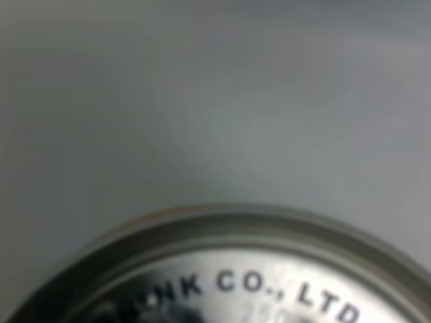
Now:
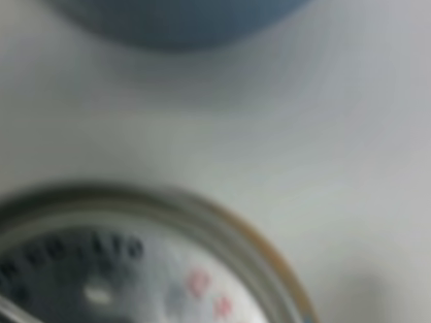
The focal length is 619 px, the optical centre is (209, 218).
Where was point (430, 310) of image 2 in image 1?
out of view
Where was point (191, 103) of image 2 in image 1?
[386, 24]
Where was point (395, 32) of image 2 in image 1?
out of view
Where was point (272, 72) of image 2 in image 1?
out of view
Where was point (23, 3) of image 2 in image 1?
out of view
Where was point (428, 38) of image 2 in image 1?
out of view
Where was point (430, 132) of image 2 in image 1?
out of view
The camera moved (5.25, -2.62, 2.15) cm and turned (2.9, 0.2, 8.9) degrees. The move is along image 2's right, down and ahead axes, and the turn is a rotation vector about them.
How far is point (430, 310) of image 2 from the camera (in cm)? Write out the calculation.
Same point in image 1: out of view, so can't triangulate
Estimated depth ≈ 17.2 cm
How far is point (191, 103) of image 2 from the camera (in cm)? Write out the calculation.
Same point in image 1: (386, 24)
Lens distortion: small
With the camera's turn undone = (386, 24) rotated by (-2.9, -0.2, -8.9) degrees = (352, 34)
Shift in x = 352 − 191 = 161 px
Pixels from centre = 352 − 209 = 143 px
Depth = (focal length × move right − pixels from centre × move ahead) ÷ shift = (619 × 5.25 − 143 × 2.15) ÷ 161 = (3249.75 − 307.45) ÷ 161 = 2942.3 ÷ 161 = 18.3 cm
